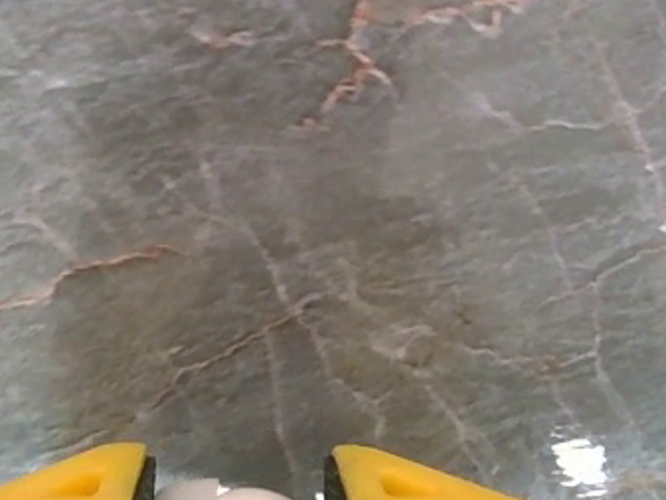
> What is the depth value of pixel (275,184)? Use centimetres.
9.2
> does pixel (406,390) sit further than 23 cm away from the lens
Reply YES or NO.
NO
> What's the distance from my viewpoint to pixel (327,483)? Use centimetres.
9.0
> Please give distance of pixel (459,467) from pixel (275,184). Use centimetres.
4.4
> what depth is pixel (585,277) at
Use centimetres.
9.8
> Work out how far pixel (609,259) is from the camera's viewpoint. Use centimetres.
9.8
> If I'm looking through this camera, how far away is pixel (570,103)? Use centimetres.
9.2
